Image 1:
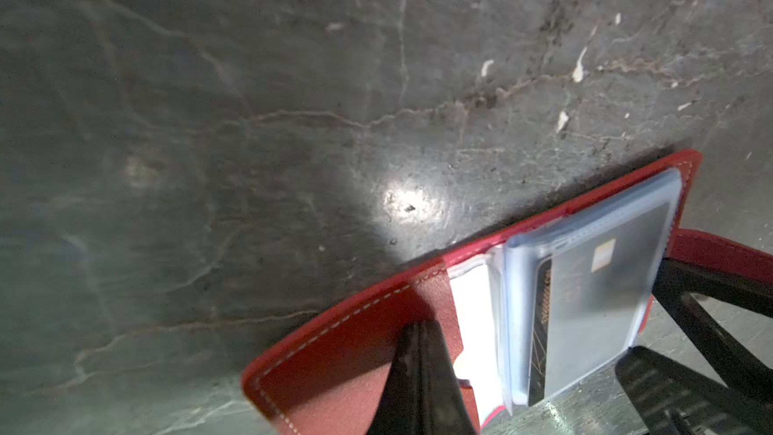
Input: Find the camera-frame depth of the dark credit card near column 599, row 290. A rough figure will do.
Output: 11 centimeters
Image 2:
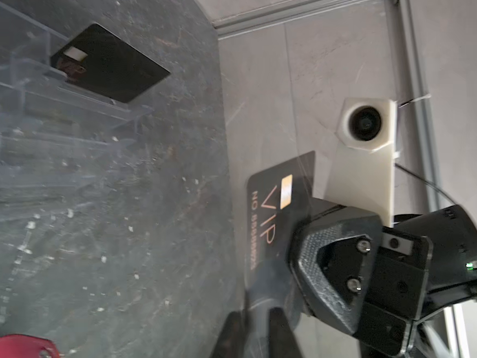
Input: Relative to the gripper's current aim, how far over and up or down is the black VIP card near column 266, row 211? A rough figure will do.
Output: right: 0 centimeters and up: 3 centimeters
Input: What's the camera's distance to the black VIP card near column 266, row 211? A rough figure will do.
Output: 10 centimeters
